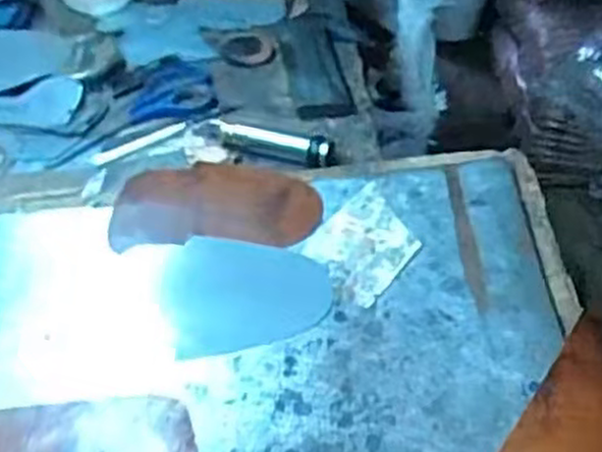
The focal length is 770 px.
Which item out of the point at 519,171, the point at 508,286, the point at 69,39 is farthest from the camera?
the point at 69,39

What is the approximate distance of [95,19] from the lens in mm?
915

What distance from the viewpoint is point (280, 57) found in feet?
2.622

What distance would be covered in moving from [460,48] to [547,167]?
63.2 centimetres

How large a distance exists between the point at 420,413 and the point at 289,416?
0.084m

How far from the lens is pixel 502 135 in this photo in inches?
89.72

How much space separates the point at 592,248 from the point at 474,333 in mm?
1346

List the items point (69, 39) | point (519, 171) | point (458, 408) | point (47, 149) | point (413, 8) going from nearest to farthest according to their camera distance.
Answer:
point (458, 408) < point (519, 171) < point (47, 149) < point (69, 39) < point (413, 8)

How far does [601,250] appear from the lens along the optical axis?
68.64 inches

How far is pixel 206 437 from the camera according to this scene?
0.487 meters

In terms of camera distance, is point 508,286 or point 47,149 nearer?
point 508,286

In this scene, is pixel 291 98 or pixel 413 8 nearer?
pixel 291 98

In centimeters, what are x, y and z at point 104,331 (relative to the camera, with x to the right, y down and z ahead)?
(-13.8, 7.4, 54.8)

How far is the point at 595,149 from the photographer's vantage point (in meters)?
1.770

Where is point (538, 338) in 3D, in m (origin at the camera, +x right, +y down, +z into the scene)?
(0.159, 0.075, 0.512)

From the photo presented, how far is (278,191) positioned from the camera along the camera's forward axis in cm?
61.7

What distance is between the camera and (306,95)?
73.9cm

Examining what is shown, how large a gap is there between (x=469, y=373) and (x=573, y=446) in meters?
0.077

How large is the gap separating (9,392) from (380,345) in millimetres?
250

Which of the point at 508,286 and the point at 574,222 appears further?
the point at 574,222

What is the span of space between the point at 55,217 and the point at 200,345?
0.601 feet

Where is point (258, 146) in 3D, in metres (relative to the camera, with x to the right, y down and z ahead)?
(-0.037, -0.070, 0.689)

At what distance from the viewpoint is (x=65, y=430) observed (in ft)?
1.629
